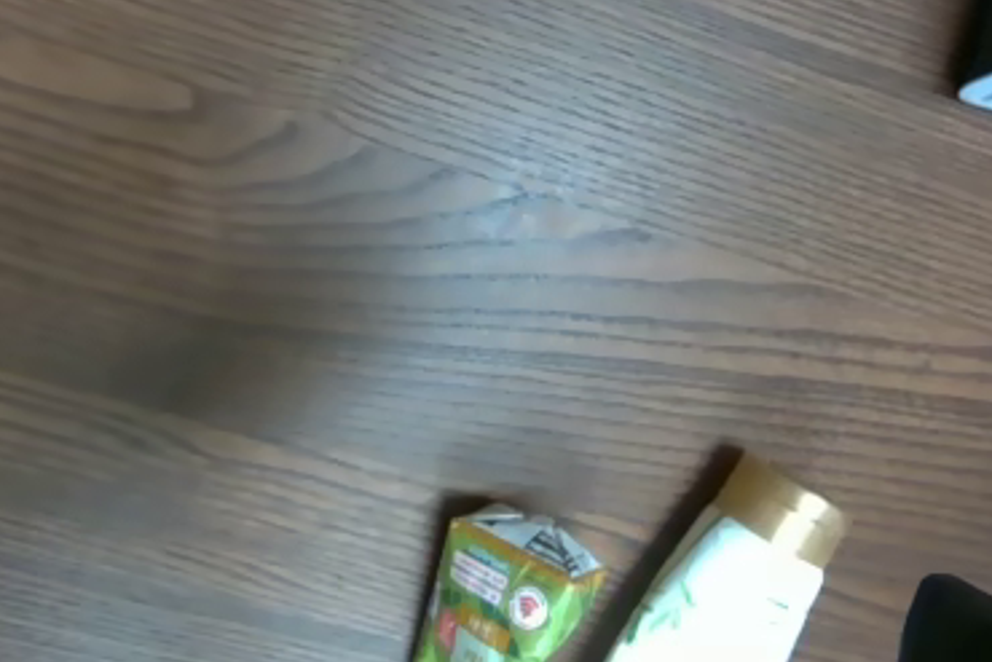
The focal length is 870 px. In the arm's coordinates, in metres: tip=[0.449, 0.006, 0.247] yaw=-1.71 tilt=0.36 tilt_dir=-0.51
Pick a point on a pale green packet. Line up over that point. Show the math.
Pale green packet: pixel (516, 577)
Where the gripper would land: (336, 325)
Offset right in the picture ≈ 0.062 m
Offset up in the picture ≈ -0.085 m
Picture right, in the arm's axes = (cos(yaw), sin(yaw)) = (cos(-1.71), sin(-1.71)) = (-0.139, -0.990)
Picture up, in the arm's axes = (-sin(yaw), cos(yaw)) = (0.990, -0.139)
Move = offset right * picture right + offset up * picture up = 0.062 * (-0.139, -0.990) + (-0.085) * (0.990, -0.139) = (-0.093, -0.050) m
Goal = tip + move = (0.449, 0.006) + (-0.093, -0.050) = (0.356, -0.044) m
Length of the move = sqrt((-0.093)^2 + (-0.050)^2) = 0.106 m
Lined up before moving (within 0.02 m)? 0.106 >= 0.02, so no
